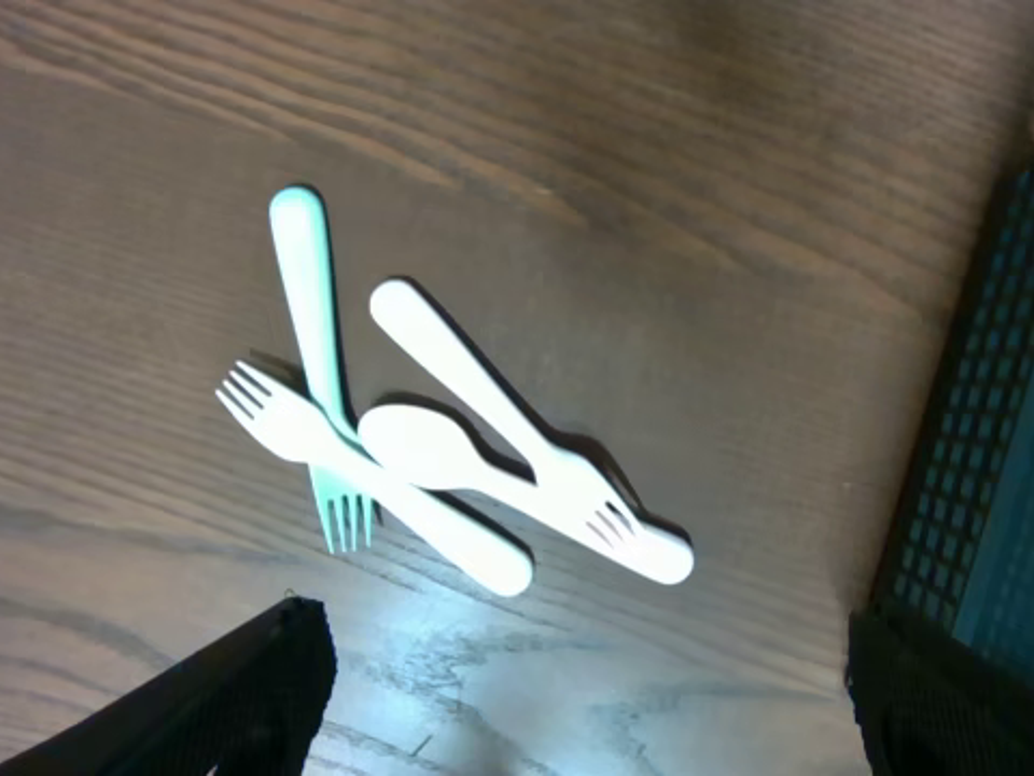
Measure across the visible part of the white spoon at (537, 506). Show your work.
True size ≈ 15.9 cm
Edges: (364, 416), (682, 581)
Size in pixels = √((682 − 364)² + (581 − 416)²) = 358 px
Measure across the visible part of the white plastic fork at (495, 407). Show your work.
True size ≈ 16.1 cm
Edges: (376, 288), (634, 546)
Size in pixels = √((634 − 376)² + (546 − 288)²) = 365 px
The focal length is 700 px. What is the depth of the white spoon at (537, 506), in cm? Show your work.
Depth = focal length × true size ÷ size in pixels = 700 × 15.9 ÷ 358 = 31.1 cm
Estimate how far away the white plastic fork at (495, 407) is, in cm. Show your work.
Depth = focal length × true size ÷ size in pixels = 700 × 16.1 ÷ 365 = 30.9 cm
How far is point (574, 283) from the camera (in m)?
0.318
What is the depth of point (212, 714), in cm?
7.1
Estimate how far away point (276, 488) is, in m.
0.315
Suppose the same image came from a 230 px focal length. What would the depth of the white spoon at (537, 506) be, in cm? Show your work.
Depth = focal length × true size ÷ size in pixels = 230 × 15.9 ÷ 358 = 10.2 cm
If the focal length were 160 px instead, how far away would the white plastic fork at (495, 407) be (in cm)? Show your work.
Depth = focal length × true size ÷ size in pixels = 160 × 16.1 ÷ 365 = 7.1 cm
